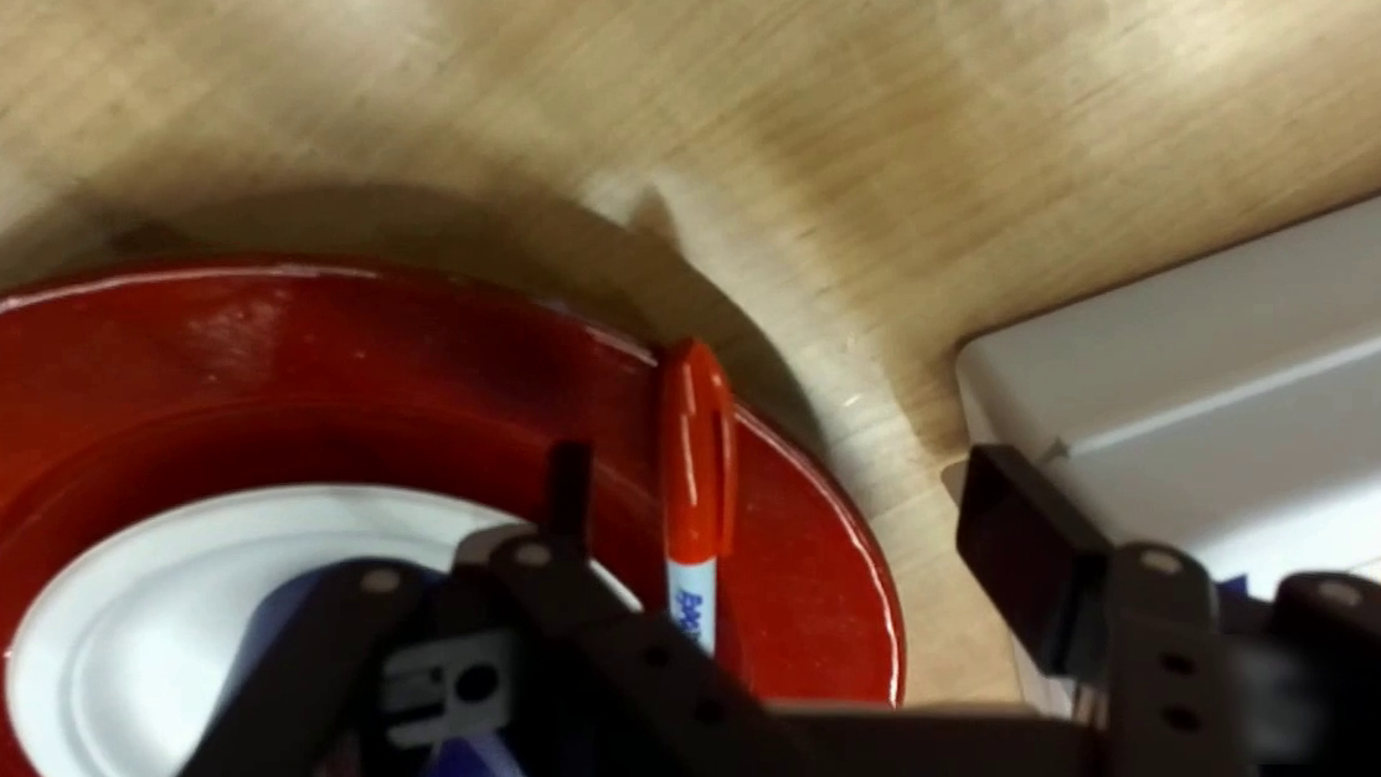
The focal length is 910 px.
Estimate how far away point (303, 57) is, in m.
0.148
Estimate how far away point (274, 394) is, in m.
0.165
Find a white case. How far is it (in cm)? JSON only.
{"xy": [1226, 368], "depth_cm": 15.2}
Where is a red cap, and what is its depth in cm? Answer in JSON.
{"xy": [699, 454], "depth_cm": 16.4}
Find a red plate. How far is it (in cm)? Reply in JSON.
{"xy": [196, 332], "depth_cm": 15.2}
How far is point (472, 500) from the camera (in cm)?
18.5
